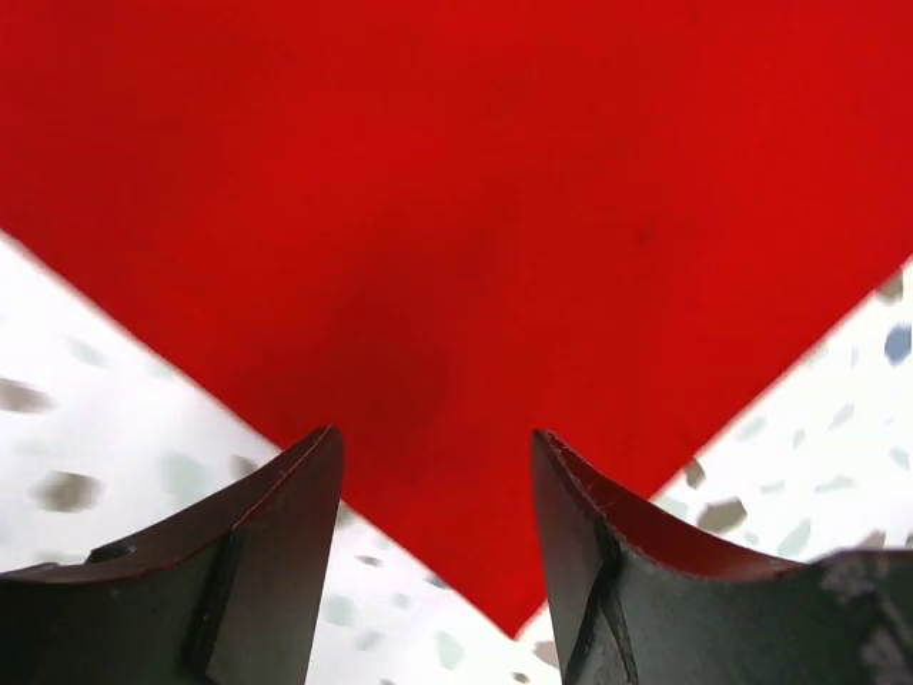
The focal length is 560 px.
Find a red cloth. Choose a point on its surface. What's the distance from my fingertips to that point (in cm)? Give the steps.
Where the fingertips would meet: at (434, 439), depth ≈ 14.8 cm
Red cloth: at (438, 229), depth ≈ 18.6 cm
Ahead = object depth − fingertip depth = 18.6 − 14.8 = 3.8 cm
Right of the fingertips ≈ -0.1 cm
Down from the fingertips ≈ -6.4 cm
Straight-line distance = √(ahead² + right² + down²) = √(3.8² + (-0.1)² + (-6.4)²) = 7.4 cm
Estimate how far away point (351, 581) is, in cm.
22.2
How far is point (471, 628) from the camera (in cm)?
23.4
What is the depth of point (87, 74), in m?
0.163
